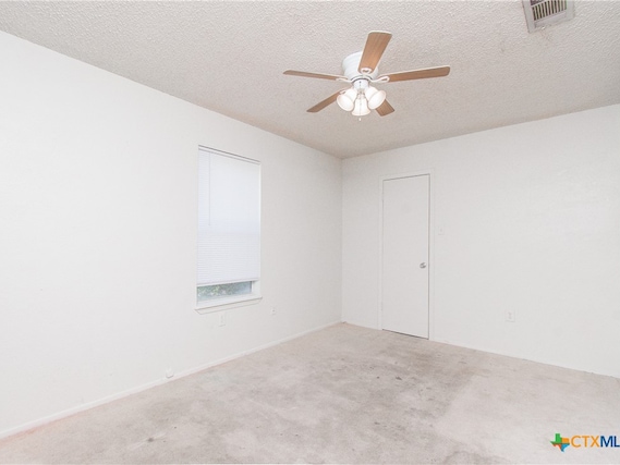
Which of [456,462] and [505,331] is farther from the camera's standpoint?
[505,331]

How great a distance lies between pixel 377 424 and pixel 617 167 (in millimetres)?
3266

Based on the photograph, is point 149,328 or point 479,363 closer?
point 149,328

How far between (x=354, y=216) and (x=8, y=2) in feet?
13.7

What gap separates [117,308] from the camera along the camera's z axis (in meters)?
2.52

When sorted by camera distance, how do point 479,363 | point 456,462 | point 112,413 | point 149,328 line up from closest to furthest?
1. point 456,462
2. point 112,413
3. point 149,328
4. point 479,363

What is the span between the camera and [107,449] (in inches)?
75.2

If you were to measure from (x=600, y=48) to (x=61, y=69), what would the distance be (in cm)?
370

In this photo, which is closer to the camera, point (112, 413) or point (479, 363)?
point (112, 413)

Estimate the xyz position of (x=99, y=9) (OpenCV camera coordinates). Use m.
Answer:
(-1.20, -1.28, 1.81)

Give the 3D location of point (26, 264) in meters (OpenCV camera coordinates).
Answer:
(-1.89, 0.21, 2.08)

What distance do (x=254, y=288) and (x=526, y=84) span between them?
10.6 feet

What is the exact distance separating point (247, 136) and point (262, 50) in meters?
1.48

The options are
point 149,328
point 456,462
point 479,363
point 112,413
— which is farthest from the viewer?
point 479,363

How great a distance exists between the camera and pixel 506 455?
197 cm

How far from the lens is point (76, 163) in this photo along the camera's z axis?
2317 mm

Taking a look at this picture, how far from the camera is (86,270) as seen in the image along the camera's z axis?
2.35m

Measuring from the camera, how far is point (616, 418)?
7.94ft

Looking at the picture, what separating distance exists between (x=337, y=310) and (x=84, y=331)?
3459 mm

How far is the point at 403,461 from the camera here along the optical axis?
6.21 ft

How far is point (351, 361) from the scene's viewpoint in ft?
11.3

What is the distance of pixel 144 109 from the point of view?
2.70 m

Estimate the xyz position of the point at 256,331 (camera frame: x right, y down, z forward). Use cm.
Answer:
(-62, 114, 372)
